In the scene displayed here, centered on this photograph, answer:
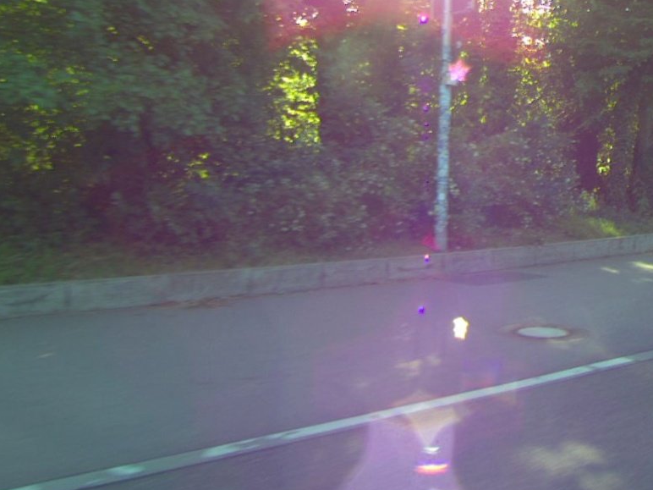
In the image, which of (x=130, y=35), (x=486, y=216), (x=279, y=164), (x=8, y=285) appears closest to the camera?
(x=8, y=285)

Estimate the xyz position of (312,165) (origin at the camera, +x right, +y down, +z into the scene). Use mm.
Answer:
(-169, -1008, 11122)

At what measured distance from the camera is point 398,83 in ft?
51.4

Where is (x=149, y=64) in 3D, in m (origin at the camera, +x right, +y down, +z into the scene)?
(-2.08, -2.06, 10.06)

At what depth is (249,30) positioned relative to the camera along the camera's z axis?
12.2m

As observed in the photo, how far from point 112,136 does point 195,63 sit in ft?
7.21

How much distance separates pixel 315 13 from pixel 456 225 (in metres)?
5.50

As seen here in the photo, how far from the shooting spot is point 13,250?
9.79 m

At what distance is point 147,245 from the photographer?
10.2 meters

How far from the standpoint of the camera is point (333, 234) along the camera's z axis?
10.9m

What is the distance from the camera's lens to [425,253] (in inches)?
454

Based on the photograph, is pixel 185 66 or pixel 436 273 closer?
pixel 185 66

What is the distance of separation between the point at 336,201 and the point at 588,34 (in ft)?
27.5

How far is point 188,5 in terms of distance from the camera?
10.6 metres

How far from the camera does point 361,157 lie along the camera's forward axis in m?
11.9

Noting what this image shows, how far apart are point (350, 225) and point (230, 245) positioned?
1.67m

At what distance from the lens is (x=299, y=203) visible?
10923 mm

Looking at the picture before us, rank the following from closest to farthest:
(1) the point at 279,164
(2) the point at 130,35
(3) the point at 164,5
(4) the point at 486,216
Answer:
(3) the point at 164,5 → (2) the point at 130,35 → (1) the point at 279,164 → (4) the point at 486,216

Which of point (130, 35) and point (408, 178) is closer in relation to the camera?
point (130, 35)

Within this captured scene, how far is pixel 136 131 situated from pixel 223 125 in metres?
2.68

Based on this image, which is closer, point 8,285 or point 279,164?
point 8,285

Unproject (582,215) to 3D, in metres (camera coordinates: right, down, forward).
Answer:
(5.07, -0.54, 16.18)

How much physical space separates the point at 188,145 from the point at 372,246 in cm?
278
